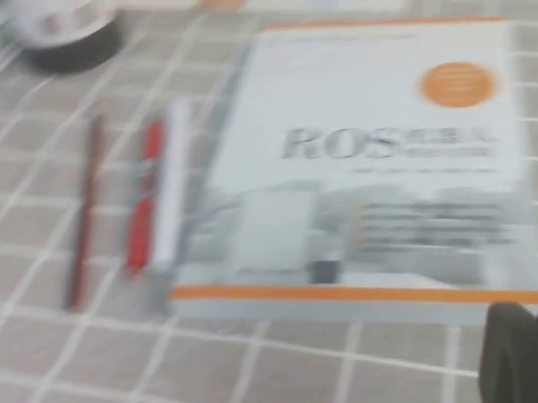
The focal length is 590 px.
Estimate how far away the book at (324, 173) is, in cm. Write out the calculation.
True span ~ 18.9 cm
Opposite edges: (206, 176), (528, 169)
Apparent span = sqrt((528 - 206)**2 + (176 - 169)**2) = 322 px
Depth = focal length * true span / apparent span = 590 * 18.9 / 322 = 34.6 cm
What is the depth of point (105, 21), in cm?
47.6
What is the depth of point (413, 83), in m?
0.401
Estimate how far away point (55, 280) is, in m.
0.338
